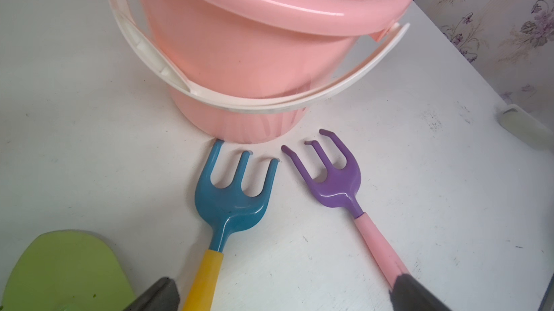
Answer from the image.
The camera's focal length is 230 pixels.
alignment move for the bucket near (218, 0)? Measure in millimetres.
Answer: left by 30, up by 101
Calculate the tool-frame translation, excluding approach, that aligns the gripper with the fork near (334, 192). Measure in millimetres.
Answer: right by 55, down by 61
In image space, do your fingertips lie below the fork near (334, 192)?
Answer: yes
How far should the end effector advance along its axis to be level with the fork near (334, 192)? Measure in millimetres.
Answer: 152
